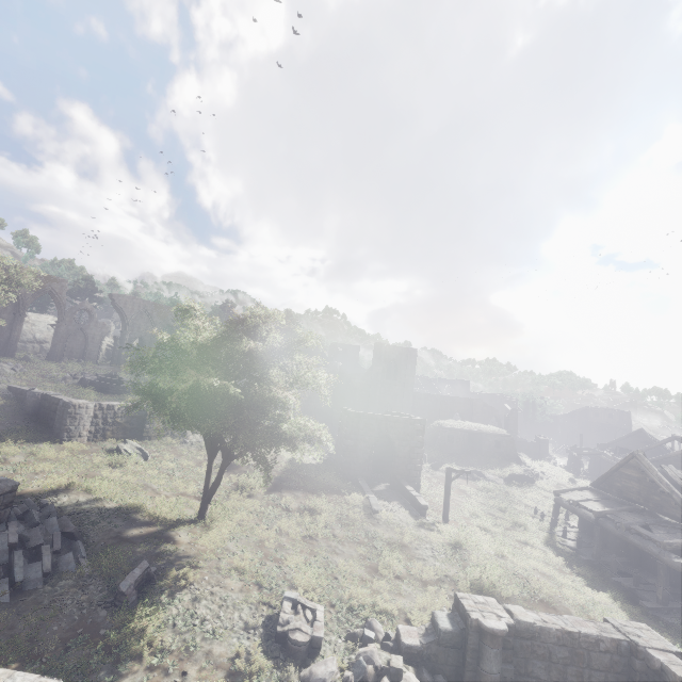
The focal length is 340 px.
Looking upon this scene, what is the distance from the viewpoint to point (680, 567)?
49.0 feet

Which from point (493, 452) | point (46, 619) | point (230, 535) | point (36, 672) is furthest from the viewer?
point (493, 452)

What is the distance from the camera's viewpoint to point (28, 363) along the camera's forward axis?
3450 centimetres

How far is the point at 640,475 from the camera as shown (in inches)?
800

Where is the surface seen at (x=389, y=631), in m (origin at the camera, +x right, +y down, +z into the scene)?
(1.53, 9.14, 10.73)

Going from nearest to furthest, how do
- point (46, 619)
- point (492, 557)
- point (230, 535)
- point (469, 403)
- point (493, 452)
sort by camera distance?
1. point (46, 619)
2. point (230, 535)
3. point (492, 557)
4. point (493, 452)
5. point (469, 403)

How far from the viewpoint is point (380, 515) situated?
18.5 m

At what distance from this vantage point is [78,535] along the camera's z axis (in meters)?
11.8

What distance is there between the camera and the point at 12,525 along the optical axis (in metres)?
10.6

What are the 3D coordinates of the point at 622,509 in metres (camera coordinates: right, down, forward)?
(16.58, 9.94, 20.06)

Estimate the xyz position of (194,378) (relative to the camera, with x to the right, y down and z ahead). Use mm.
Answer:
(-5244, 1354, 12203)

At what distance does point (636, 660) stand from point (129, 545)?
16.0 metres

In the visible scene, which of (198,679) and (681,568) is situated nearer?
(198,679)

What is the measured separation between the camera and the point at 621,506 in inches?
808

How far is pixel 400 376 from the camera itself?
47.1 m

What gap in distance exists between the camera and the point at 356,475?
81.2ft

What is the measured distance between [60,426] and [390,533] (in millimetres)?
19580

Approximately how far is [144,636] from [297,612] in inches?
160

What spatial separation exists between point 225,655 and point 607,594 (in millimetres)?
17556

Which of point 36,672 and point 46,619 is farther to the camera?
point 46,619

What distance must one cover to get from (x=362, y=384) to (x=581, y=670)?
3707 cm

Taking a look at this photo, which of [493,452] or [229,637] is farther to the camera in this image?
[493,452]

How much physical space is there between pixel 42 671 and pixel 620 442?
180 ft
